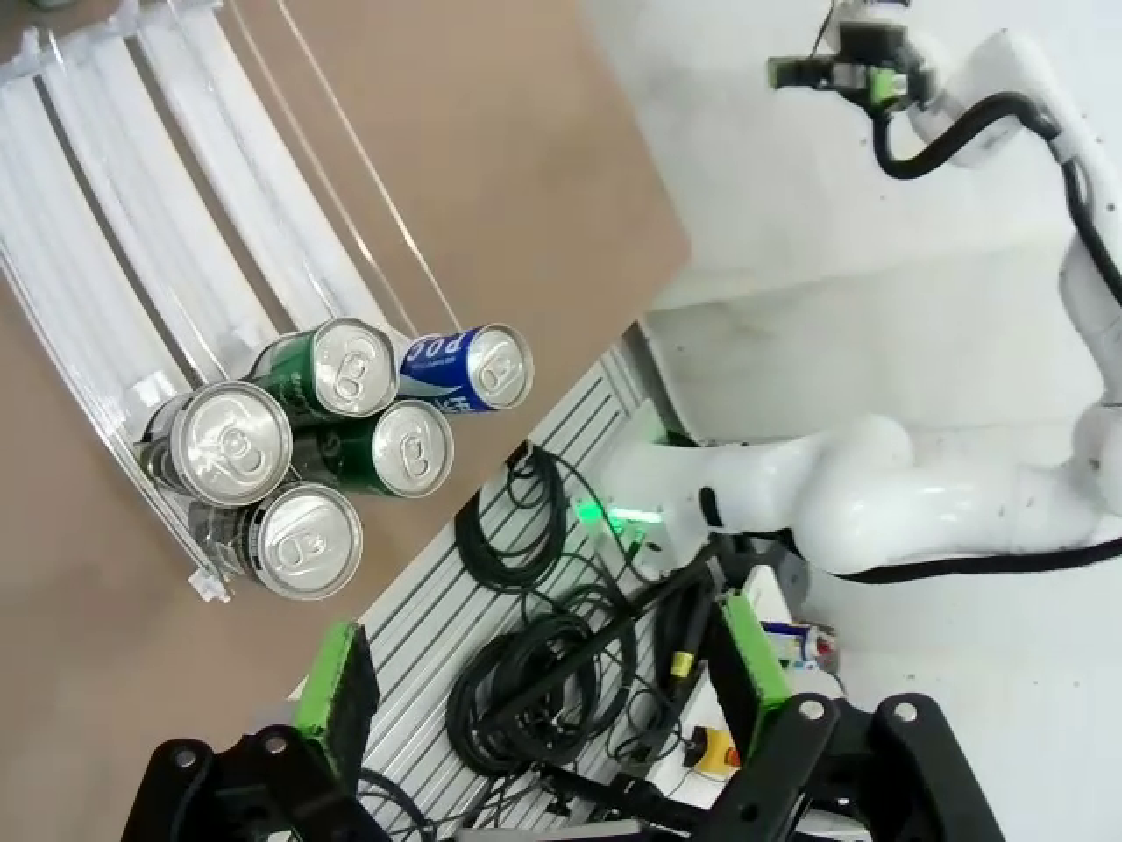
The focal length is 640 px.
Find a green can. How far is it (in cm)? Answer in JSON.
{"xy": [333, 372], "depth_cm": 29.2}
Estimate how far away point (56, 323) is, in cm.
28.8
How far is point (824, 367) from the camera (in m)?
1.837
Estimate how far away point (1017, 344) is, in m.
1.415
